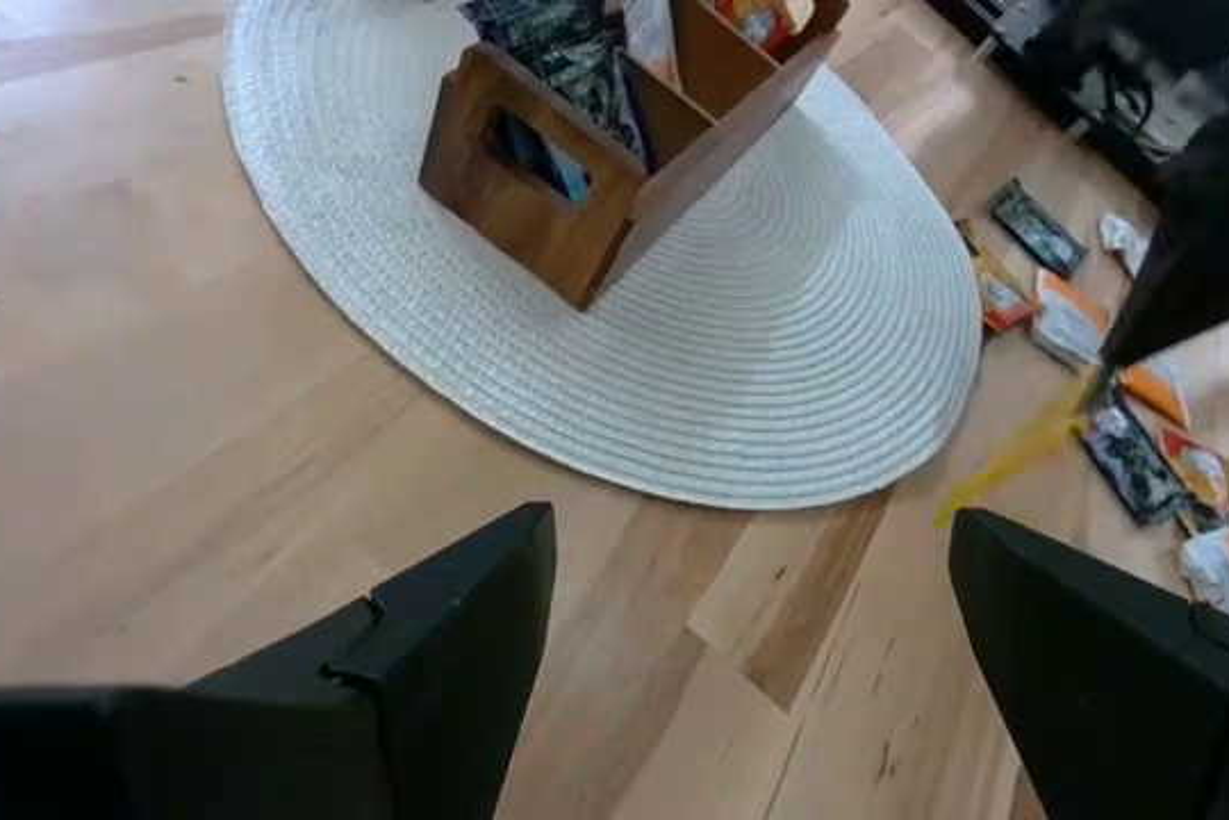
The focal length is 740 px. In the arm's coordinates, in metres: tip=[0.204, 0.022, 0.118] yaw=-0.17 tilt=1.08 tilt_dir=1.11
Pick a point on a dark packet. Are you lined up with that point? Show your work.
Dark packet: pixel (1123, 452)
Spot straight below the gripper: (522, 741)
Gap right in the image ≈ 0.307 m
Gap up in the image ≈ 0.181 m
Image right, in the arm's axes = (cos(yaw), sin(yaw)) = (cos(-0.17), sin(-0.17)) = (0.986, -0.169)
Image up, in the arm's axes = (-sin(yaw), cos(yaw)) = (0.169, 0.986)
Move = gap right · image right + gap up · image up = 0.307 · (0.986, -0.169) + 0.181 · (0.169, 0.986) = (0.333, 0.127) m
Target = tip + move = (0.204, 0.022) + (0.333, 0.127) = (0.537, 0.149) m
Distance to move = √(0.333² + 0.127²) = 0.356 m
Lined up (within 0.02 m)? 0.356 ≥ 0.02, so no
